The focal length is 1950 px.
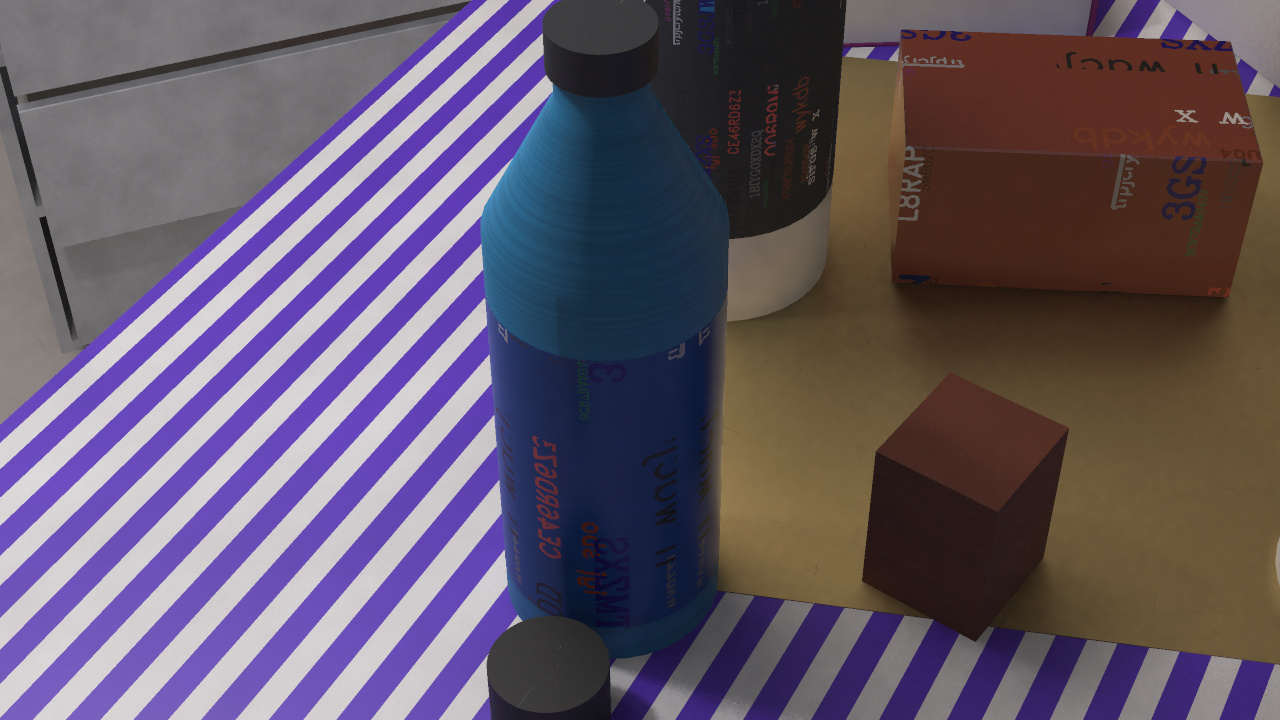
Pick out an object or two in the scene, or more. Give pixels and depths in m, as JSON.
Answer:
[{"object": "box", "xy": [1069, 163], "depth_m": 0.711}, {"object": "block", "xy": [962, 504], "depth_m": 0.591}]

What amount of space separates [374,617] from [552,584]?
68 mm

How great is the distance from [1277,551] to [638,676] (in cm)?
21.8

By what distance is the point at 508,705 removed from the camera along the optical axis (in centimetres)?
57.6

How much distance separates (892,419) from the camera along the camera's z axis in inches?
27.55

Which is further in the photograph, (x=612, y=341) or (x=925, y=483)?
(x=925, y=483)

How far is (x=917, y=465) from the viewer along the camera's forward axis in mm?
598

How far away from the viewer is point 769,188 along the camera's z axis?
0.701 m

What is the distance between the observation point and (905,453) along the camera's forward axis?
23.69 inches

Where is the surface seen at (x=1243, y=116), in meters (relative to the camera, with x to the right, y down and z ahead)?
(0.224, -0.090, 0.725)

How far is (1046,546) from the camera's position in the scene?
0.654 m

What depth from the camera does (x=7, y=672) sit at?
617mm

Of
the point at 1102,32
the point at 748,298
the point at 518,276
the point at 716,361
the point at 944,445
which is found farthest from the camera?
the point at 1102,32

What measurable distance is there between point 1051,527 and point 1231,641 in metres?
0.070

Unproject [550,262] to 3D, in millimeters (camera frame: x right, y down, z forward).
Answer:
(-24, -26, 520)

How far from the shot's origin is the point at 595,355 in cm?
53.2

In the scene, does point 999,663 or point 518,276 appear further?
point 999,663
